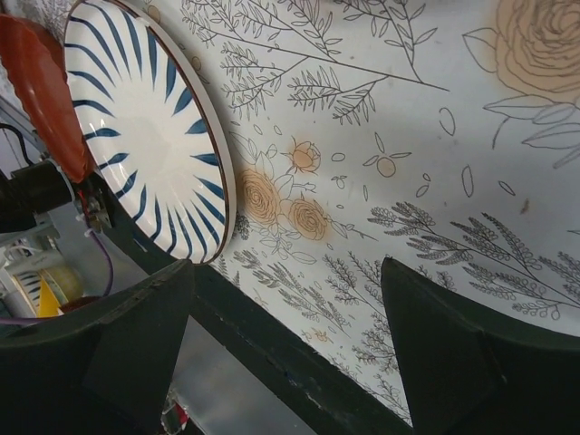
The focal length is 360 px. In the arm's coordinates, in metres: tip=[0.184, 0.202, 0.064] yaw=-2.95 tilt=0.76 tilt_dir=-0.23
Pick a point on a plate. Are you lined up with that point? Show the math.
Plate: pixel (149, 122)
Where the gripper would land if it went straight down: (356, 215)
Gap right in the picture ≈ -0.176 m
Gap up in the picture ≈ 0.014 m
Picture right, in the arm's axes = (cos(yaw), sin(yaw)) = (cos(-2.95), sin(-2.95)) = (-0.982, -0.190)
Picture up, in the arm's axes = (-sin(yaw), cos(yaw)) = (0.190, -0.982)
Move = gap right × picture right + gap up × picture up = -0.176 × (-0.982, -0.190) + 0.014 × (0.190, -0.982) = (0.175, 0.020) m
Target = tip + move = (0.184, 0.202) + (0.175, 0.020) = (0.359, 0.222) m
Length of the move = √(0.175² + 0.020²) = 0.176 m
Lined up (within 0.02 m)? 0.176 ≥ 0.02, so no
